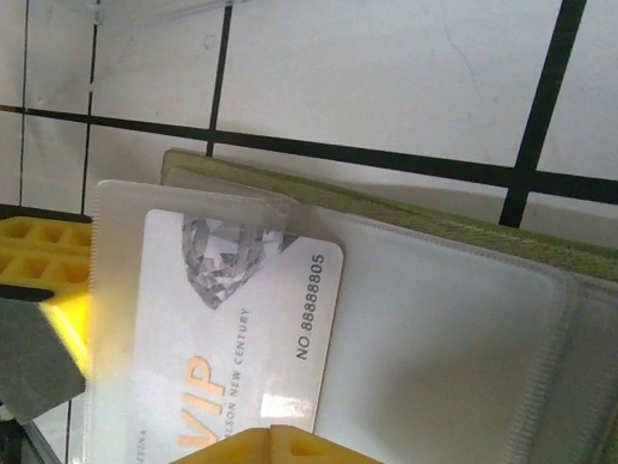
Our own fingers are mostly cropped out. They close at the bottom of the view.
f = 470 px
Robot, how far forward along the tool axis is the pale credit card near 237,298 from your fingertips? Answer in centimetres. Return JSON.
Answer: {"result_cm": 3}
